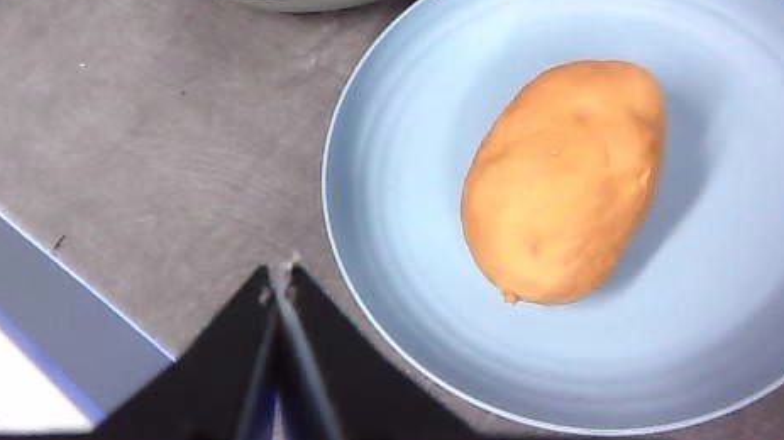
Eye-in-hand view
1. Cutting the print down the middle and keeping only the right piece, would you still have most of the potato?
Yes
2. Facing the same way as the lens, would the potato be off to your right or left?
Right
